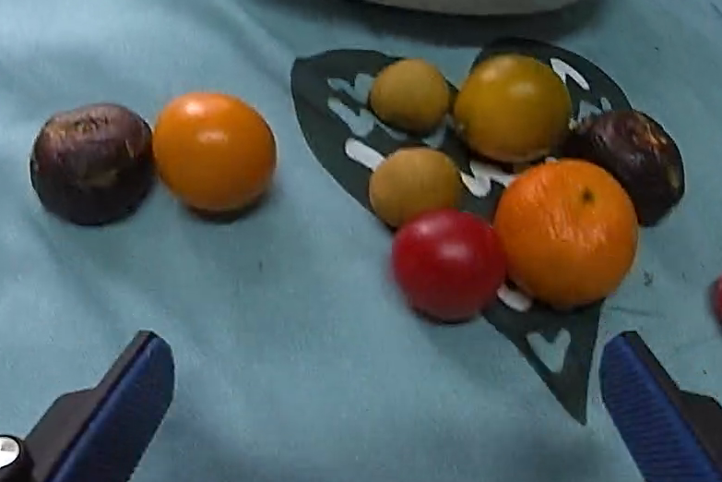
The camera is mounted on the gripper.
For a person standing where the camera is and facing the same way, which hand, left or right, is nearer to the orange at 566,222? Right.
One person says the orange at 566,222 is left of the red tomato at 448,260 in the camera view; another says right. Which word did the correct person use: left or right? Right.
